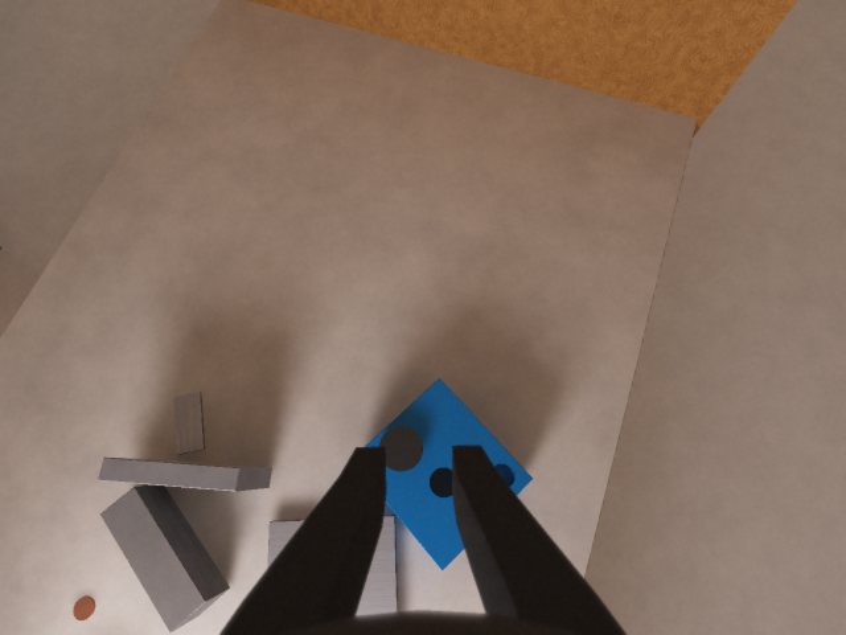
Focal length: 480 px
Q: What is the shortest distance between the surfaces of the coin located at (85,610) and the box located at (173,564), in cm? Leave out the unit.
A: 7.2
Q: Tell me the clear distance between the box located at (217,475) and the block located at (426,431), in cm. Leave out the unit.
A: 9.3
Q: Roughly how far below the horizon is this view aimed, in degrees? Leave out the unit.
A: 72
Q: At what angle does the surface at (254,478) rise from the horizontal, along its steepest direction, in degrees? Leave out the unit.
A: 90
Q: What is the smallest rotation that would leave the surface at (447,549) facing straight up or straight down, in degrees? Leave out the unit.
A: 0
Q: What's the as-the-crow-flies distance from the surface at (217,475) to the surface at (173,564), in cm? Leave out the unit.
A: 9.6
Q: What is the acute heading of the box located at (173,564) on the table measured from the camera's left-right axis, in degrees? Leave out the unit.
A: 49
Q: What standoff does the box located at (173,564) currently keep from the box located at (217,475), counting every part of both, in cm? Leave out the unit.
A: 0.5
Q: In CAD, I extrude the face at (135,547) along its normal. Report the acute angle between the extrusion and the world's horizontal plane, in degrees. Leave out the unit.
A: 90
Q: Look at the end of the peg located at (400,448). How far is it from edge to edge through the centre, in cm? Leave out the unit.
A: 4.1
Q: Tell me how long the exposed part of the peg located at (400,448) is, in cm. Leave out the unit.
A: 1.0
